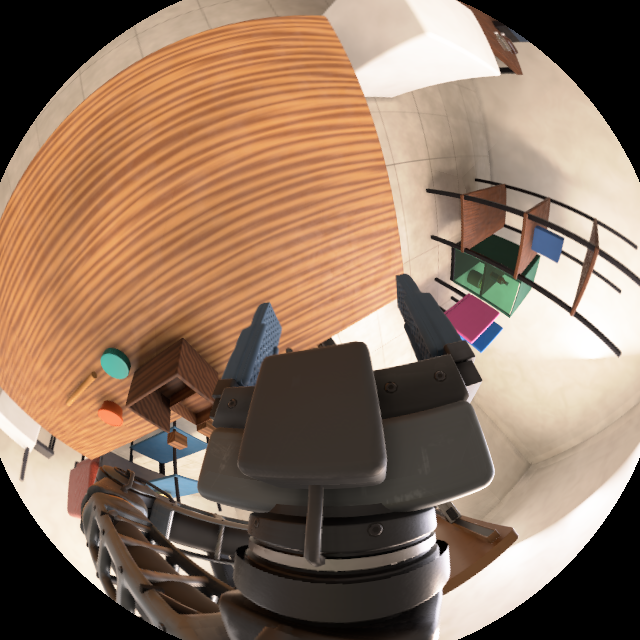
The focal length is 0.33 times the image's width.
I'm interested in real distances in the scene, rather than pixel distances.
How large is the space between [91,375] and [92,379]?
0.015 m

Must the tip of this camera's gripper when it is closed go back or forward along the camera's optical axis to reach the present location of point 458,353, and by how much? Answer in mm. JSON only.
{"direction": "back", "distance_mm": 83}

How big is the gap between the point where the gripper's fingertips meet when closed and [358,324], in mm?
1710

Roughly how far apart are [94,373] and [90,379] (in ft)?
0.084

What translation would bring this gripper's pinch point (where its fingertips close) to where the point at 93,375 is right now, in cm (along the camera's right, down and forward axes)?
(-68.9, 17.9, 18.9)

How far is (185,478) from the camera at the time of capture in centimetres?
100.6

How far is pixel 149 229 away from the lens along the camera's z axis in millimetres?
298

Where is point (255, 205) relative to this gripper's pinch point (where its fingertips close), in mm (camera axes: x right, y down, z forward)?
(-143, -222, 215)

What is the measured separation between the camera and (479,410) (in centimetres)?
371.7

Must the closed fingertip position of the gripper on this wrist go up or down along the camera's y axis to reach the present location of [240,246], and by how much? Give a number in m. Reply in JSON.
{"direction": "up", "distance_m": 0.144}

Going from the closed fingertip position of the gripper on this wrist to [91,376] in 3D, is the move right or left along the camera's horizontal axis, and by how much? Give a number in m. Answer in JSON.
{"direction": "left", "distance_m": 0.691}

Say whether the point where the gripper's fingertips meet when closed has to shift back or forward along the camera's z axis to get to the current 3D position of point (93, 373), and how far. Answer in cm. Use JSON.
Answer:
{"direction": "forward", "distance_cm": 19.1}

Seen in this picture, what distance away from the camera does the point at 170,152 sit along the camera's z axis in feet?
0.771

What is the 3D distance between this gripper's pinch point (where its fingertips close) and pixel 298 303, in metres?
0.393

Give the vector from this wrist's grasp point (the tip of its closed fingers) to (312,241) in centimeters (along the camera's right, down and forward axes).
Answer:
(-2.9, -17.1, 31.0)

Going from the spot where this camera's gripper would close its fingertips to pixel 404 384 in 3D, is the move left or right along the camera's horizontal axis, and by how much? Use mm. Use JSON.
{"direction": "right", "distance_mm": 17}

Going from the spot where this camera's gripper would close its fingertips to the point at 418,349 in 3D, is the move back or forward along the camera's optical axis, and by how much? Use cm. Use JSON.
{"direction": "back", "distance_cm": 4.5}

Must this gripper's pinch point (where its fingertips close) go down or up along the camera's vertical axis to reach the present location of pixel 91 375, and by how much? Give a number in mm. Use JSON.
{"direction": "down", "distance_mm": 177}

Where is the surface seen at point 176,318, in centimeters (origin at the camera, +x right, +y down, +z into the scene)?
(-34.4, -0.4, 42.2)
